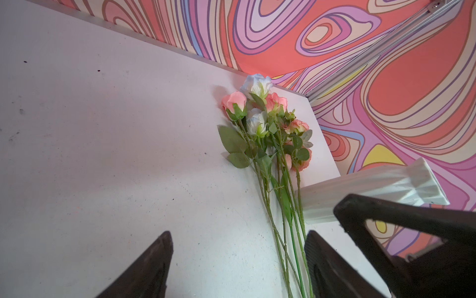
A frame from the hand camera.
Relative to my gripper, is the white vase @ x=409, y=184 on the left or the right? Right.
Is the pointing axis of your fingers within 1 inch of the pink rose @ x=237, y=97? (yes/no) Yes.
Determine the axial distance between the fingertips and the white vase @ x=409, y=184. 5.6 inches.
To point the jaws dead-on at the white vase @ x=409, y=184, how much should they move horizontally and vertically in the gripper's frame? Right 10.4 inches, then down 3.1 inches.
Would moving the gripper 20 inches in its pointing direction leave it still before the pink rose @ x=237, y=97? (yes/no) No.
